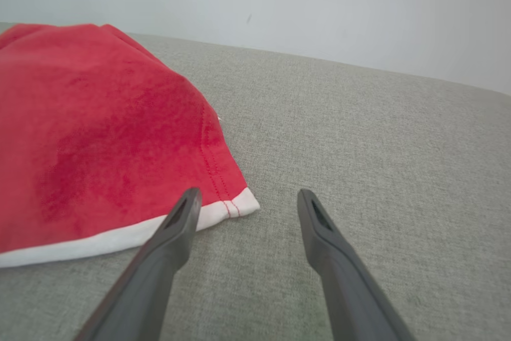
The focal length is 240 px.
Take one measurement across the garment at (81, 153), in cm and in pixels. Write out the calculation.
Actual span ~ 11.5 cm
Edges: (63, 27), (97, 254)
Span in pixels = sqrt((97 - 63)**2 + (254 - 27)**2) = 230 px
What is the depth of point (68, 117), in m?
0.106
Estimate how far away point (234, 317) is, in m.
0.106
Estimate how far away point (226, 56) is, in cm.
28.5
